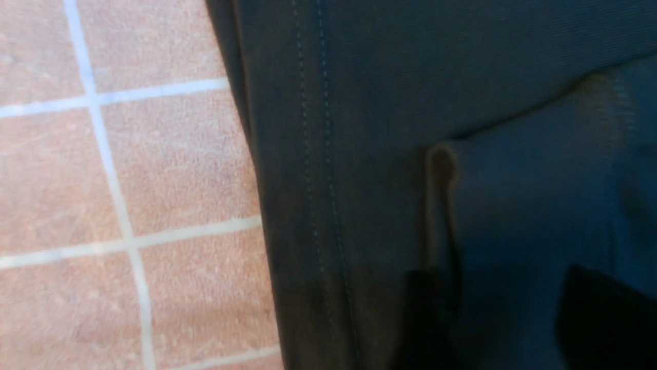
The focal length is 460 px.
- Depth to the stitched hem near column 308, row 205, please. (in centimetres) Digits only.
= 13.1
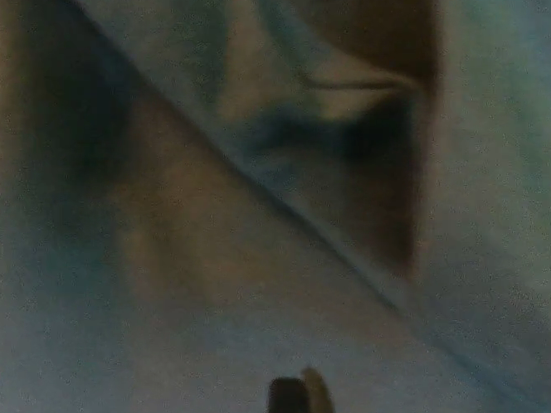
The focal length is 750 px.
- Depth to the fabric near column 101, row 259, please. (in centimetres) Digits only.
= 15.6
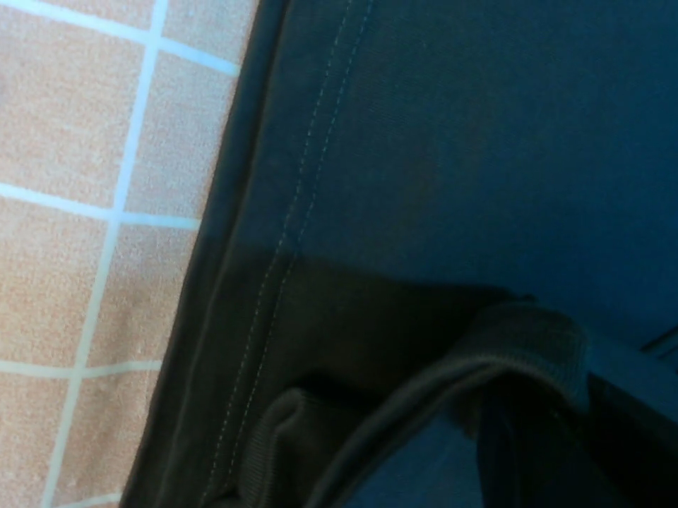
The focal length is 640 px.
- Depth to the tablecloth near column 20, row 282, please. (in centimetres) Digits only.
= 14.3
